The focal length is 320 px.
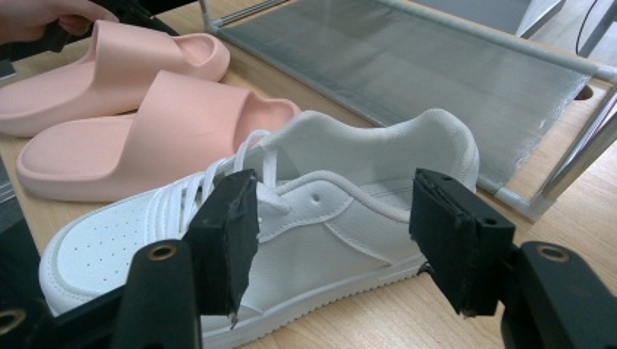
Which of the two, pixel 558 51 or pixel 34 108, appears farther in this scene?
pixel 558 51

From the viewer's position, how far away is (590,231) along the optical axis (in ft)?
0.80

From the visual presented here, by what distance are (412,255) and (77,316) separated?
6.80 inches

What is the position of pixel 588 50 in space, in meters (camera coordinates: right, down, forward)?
(1.206, -0.533, 1.352)

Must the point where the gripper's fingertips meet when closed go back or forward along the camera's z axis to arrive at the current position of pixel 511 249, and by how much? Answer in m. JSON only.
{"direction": "back", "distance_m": 0.043}

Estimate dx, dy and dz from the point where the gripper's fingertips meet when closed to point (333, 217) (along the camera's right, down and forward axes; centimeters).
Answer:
(0.4, 1.5, 4.4)

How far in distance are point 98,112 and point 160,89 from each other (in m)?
0.15

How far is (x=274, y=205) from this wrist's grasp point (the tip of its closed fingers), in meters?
0.05

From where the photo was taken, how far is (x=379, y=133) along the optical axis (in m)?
0.21

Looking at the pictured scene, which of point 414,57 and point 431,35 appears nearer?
point 414,57

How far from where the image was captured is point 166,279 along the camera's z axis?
0.06 metres

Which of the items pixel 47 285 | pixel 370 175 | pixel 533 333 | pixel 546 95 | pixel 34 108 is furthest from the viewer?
pixel 546 95

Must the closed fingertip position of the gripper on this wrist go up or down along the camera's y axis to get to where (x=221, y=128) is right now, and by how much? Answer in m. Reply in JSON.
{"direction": "up", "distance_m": 0.043}

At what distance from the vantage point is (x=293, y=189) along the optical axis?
15.6 centimetres

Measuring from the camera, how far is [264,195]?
0.509 feet

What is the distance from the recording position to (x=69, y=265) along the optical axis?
0.18m

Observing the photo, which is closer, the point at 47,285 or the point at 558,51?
the point at 47,285

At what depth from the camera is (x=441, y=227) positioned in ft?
0.27

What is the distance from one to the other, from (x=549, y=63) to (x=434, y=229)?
1.425ft

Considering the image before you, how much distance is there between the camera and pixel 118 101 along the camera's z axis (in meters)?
0.34

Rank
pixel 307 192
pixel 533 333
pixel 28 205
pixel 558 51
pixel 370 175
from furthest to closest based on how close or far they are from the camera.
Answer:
pixel 558 51, pixel 28 205, pixel 370 175, pixel 307 192, pixel 533 333

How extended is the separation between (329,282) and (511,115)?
280mm

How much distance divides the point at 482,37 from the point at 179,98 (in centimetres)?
41.1

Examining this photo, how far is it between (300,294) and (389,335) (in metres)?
0.07

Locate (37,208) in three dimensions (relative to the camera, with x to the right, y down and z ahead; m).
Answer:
(-0.237, 0.030, 0.274)

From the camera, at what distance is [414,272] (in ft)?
0.72

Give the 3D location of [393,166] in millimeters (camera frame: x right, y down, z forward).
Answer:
(63, -5, 232)
